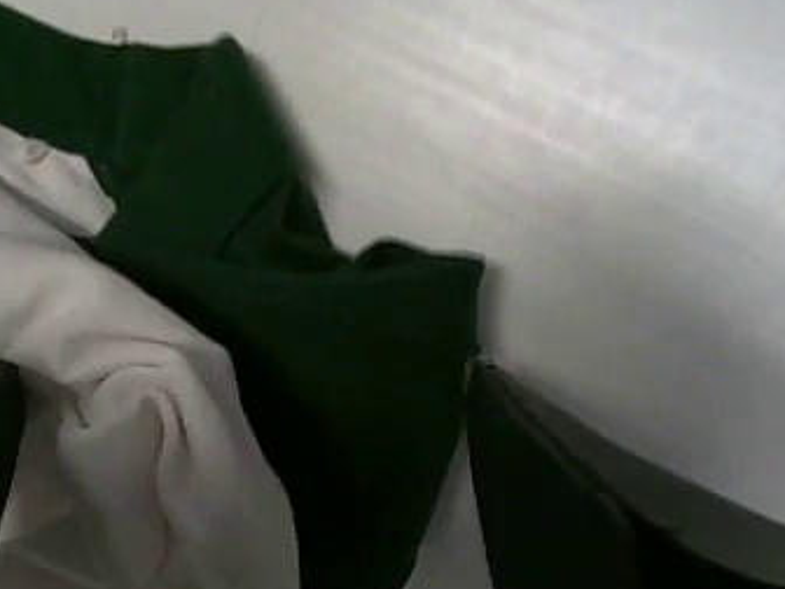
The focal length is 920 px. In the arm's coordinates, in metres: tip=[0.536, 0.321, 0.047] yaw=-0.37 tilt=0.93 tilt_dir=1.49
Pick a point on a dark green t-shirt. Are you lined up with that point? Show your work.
Dark green t-shirt: at (351, 349)
Spot straight below the gripper: (242, 384)
Error right in the picture ~ 0.016 m
Error up in the picture ~ 0.006 m
Picture right, in the arm's axes = (cos(yaw), sin(yaw)) = (cos(-0.37), sin(-0.37)) = (0.932, -0.362)
Picture up, in the arm's axes = (-sin(yaw), cos(yaw)) = (0.362, 0.932)
Move = error right * picture right + error up * picture up = 0.016 * (0.932, -0.362) + 0.006 * (0.362, 0.932) = (0.017, 0.000) m
Goal = tip + move = (0.536, 0.321) + (0.017, 0.000) = (0.553, 0.321) m
Distance to move = sqrt(0.017**2 + 0.000**2) = 0.017 m
Lined up (within 0.02 m)? 0.017 < 0.02, so yes
